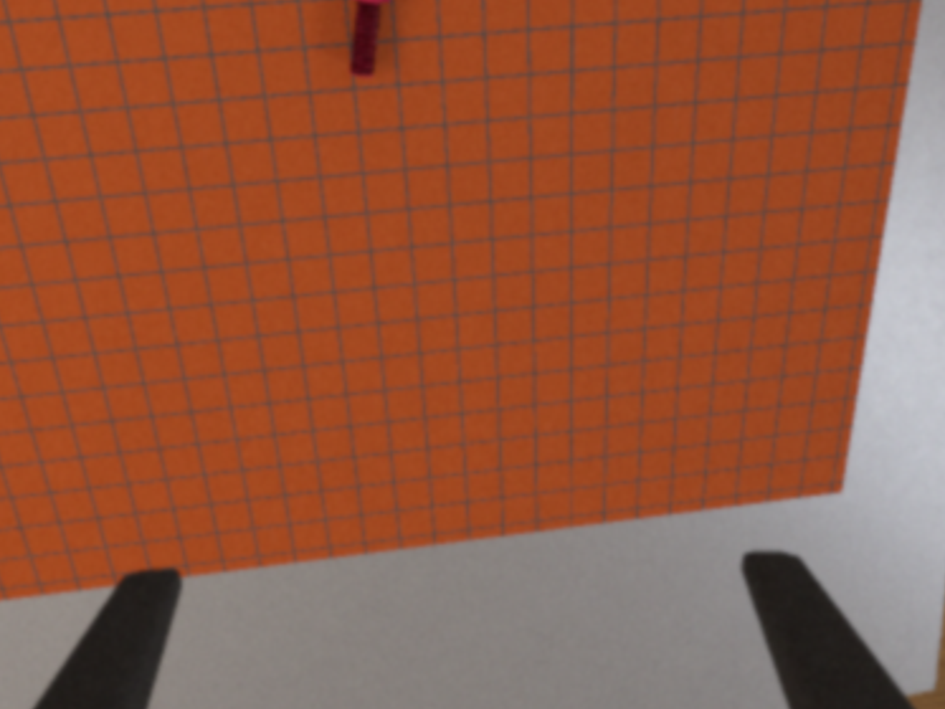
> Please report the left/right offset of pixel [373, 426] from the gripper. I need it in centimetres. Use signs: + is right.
-3.6
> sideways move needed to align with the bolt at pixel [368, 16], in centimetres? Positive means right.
-2.9
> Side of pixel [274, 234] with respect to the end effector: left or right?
left
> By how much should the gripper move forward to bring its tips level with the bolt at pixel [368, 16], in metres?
0.280
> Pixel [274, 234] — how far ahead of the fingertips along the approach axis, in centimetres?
28.7
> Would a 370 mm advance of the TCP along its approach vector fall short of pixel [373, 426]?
No
